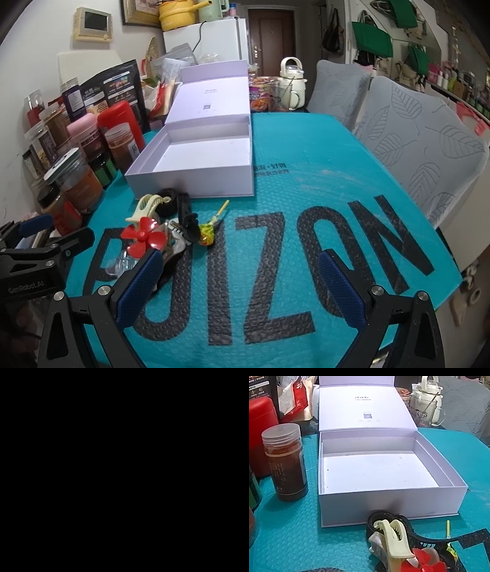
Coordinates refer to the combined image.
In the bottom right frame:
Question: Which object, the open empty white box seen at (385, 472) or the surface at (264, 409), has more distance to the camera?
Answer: the open empty white box seen at (385, 472)

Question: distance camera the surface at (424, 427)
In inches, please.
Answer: 25.4 in

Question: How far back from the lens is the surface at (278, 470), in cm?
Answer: 28.1 cm

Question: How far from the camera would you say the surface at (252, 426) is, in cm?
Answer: 31.6 cm

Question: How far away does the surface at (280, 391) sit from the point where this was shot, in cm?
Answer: 48.9 cm

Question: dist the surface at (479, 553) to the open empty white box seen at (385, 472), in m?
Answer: 0.227 m

